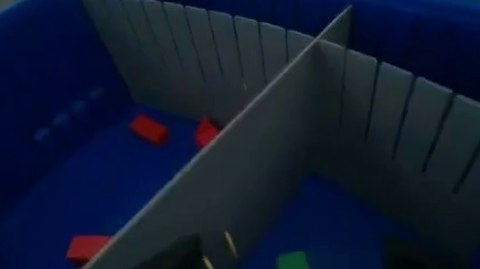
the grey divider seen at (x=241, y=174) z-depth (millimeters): 310
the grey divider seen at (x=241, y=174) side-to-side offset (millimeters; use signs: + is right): -31
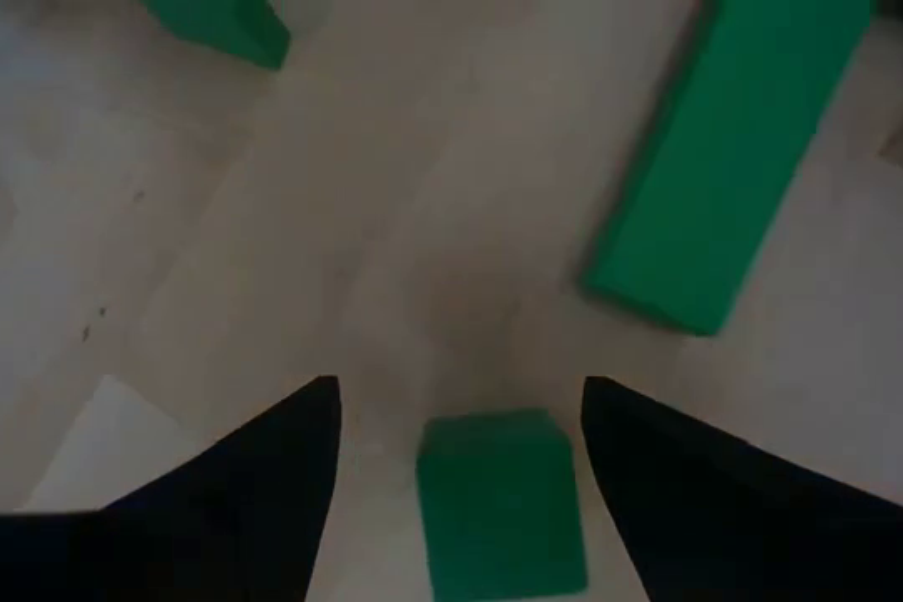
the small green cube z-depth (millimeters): 99
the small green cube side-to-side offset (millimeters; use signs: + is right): +4
